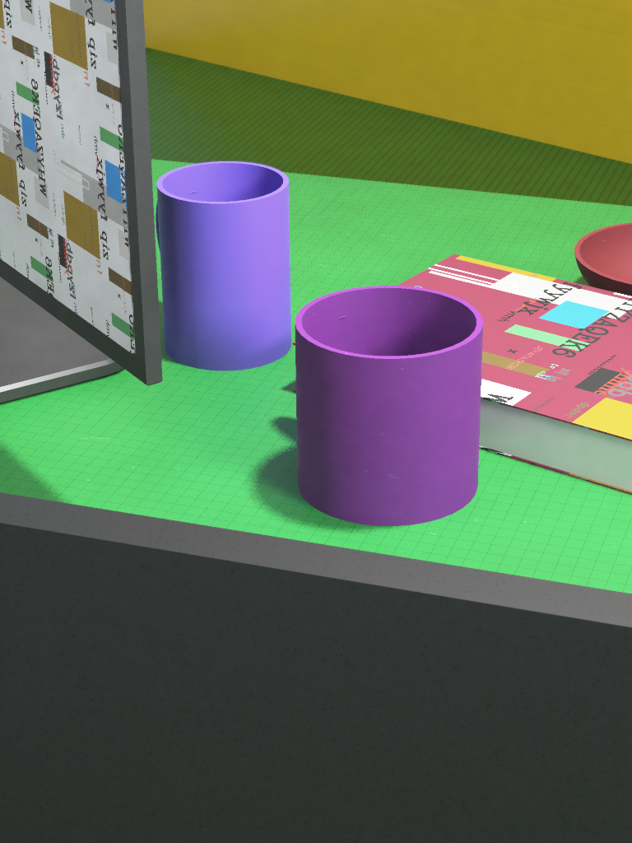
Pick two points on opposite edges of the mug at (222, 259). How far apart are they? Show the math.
Physical size ≈ 12.0 cm
Endpoints: (221, 161), (225, 369)
Size in the image = sqrt((225 - 221)^2 + (369 - 161)^2) = 208 px
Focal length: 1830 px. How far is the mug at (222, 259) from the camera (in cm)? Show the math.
Distance = focal length * physical size / size in the image = 1830 * 12.0 / 208 = 105.6 cm
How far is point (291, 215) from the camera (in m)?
1.241
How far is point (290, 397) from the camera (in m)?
0.981
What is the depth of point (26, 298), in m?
1.085
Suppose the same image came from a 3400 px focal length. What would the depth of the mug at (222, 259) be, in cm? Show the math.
Distance = focal length * physical size / size in the image = 3400 * 12.0 / 208 = 196.2 cm
